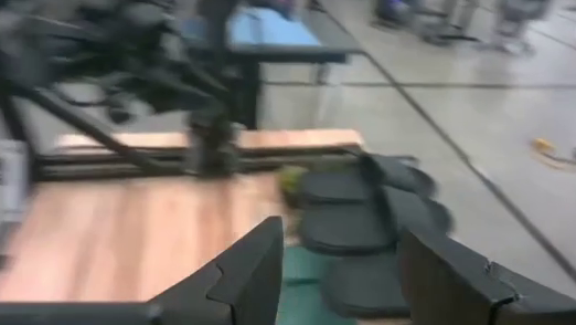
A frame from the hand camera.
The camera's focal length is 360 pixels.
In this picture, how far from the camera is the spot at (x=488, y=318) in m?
0.06
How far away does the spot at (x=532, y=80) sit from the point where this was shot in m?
3.90
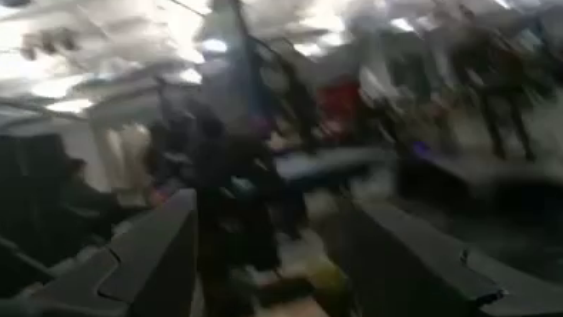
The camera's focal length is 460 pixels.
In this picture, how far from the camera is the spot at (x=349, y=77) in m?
5.14
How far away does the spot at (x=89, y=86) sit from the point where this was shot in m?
4.40
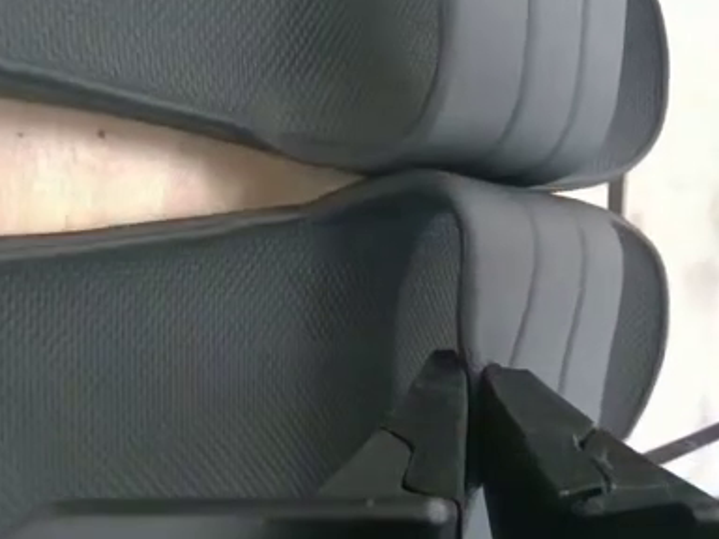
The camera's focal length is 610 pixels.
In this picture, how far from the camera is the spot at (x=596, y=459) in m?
0.06
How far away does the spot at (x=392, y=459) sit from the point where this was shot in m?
0.07
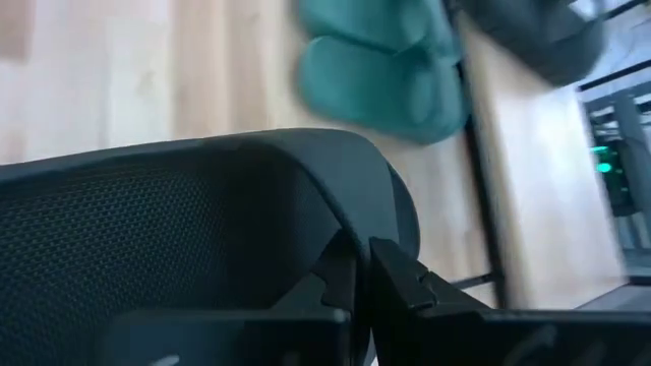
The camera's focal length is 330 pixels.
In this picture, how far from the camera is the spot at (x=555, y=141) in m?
0.30
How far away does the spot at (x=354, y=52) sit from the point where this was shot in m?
0.35
